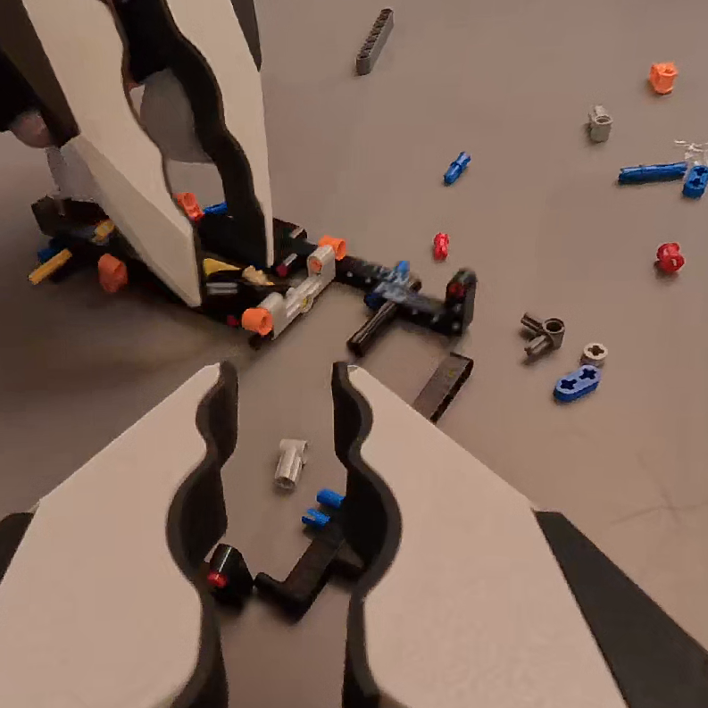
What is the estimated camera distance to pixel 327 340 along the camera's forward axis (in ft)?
0.86

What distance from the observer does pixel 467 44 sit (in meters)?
0.40

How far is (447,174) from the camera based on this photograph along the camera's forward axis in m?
0.32

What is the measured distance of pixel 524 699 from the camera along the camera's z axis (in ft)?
0.22

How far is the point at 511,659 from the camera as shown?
0.07 metres

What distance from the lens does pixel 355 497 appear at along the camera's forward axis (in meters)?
0.10

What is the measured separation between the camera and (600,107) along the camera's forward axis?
13.12 inches
